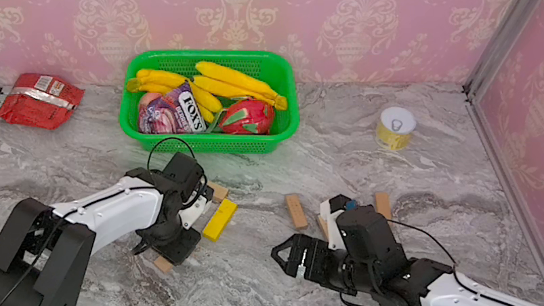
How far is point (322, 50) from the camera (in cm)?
117.5
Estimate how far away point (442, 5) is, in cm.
107.6
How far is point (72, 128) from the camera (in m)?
1.163
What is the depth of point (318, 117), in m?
1.174
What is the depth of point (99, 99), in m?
1.216
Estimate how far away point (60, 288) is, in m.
0.498
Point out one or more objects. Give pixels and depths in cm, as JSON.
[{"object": "green plastic basket", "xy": [280, 72], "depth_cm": 114.9}, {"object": "red snack bag", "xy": [40, 101], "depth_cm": 116.7}, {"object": "wooden block right four", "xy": [383, 203], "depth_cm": 102.2}, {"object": "red dragon fruit", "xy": [244, 116], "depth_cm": 105.6}, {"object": "purple snack packet", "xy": [177, 110], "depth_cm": 108.7}, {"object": "wooden block right one", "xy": [294, 203], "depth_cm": 101.1}]
